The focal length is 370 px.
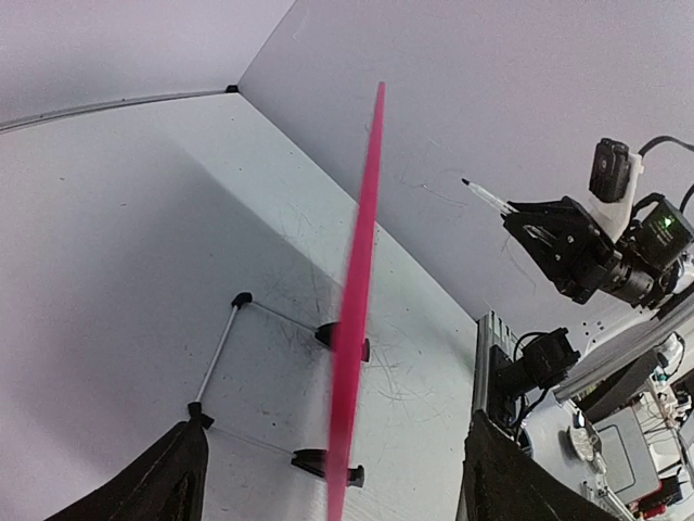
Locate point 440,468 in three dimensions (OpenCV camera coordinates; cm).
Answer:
(13.1, 27.2, 40.3)

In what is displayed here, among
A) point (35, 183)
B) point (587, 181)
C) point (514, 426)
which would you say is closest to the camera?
point (35, 183)

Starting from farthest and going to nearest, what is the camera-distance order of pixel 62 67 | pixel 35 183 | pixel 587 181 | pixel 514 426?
pixel 587 181 > pixel 514 426 > pixel 62 67 > pixel 35 183

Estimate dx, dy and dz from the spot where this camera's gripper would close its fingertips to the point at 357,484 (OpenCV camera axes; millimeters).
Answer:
(19, 176, 223)

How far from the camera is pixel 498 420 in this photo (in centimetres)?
52.4

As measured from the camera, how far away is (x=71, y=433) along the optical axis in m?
0.194

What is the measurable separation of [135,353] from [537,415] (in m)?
0.750

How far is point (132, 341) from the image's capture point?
27.3 centimetres

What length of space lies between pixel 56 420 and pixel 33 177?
24.8cm

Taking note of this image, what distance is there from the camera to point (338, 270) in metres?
0.533

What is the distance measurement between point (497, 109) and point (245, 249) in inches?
19.75

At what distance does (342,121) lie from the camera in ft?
2.312

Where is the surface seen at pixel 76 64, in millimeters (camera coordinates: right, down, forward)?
(-350, -253, 363)

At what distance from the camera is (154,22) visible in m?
0.420

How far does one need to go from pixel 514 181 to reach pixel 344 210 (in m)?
0.326

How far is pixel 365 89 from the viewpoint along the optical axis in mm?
666

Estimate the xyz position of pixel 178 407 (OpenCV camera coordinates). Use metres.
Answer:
(-0.130, 0.125, 0.264)

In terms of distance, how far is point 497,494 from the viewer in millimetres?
68

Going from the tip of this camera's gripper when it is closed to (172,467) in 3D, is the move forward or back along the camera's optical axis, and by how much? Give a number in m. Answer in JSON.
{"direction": "back", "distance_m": 0.025}

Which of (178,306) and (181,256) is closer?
(178,306)

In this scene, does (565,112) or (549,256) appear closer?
(549,256)

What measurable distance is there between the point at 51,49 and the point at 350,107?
537 mm

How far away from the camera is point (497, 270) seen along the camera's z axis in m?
0.707

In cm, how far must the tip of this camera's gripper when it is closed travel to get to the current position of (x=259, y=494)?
22.9

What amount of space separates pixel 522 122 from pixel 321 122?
39.2 cm

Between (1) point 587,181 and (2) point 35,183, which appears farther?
(1) point 587,181

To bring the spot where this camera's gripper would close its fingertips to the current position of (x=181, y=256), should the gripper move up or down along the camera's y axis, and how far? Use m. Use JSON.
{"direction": "up", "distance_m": 0.049}
